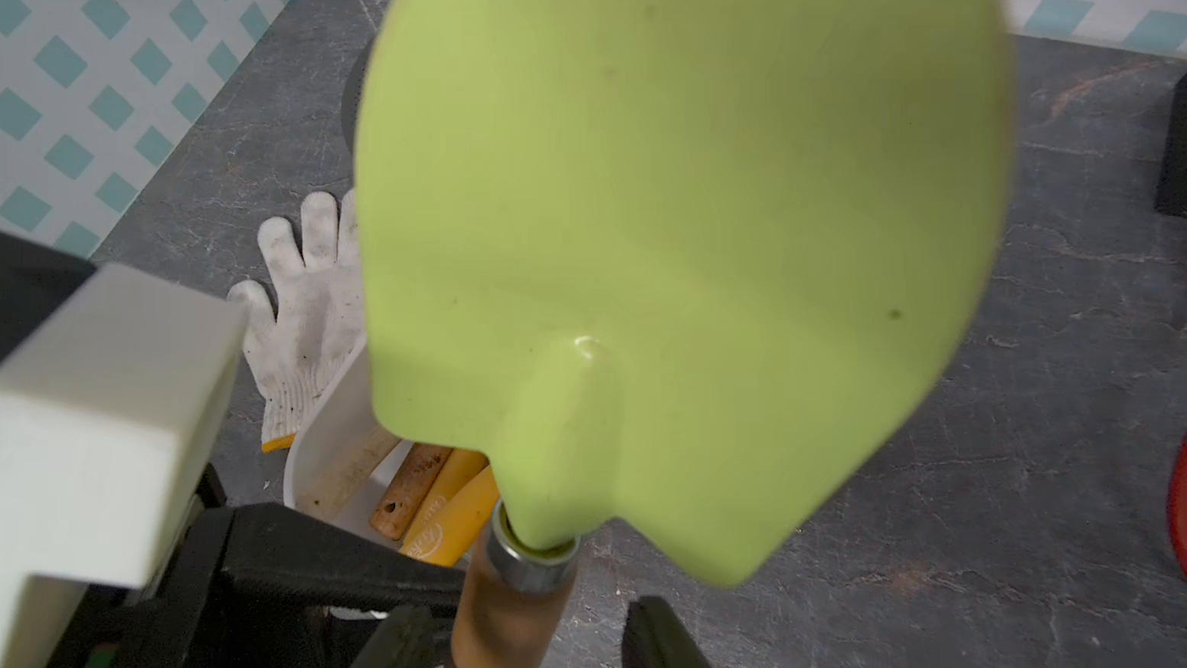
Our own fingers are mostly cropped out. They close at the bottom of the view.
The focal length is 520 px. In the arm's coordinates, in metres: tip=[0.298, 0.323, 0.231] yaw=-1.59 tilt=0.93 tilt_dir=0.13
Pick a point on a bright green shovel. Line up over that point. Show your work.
Bright green shovel: pixel (653, 52)
Going straight down, the gripper lands at: (605, 628)
Gap right in the image ≈ 0.025 m
Gap up in the image ≈ 0.044 m
Image right, in the arm's axes = (cos(yaw), sin(yaw)) = (cos(-1.59), sin(-1.59)) = (-0.019, -1.000)
Image up, in the arm's axes = (-sin(yaw), cos(yaw)) = (1.000, -0.019)
Move = gap right × image right + gap up × image up = 0.025 × (-0.019, -1.000) + 0.044 × (1.000, -0.019) = (0.044, -0.026) m
Goal = tip + move = (0.298, 0.323) + (0.044, -0.026) = (0.342, 0.297) m
Length of the move = √(0.044² + (-0.026)²) = 0.051 m
Already lined up (within 0.02 m)? 0.051 ≥ 0.02, so no
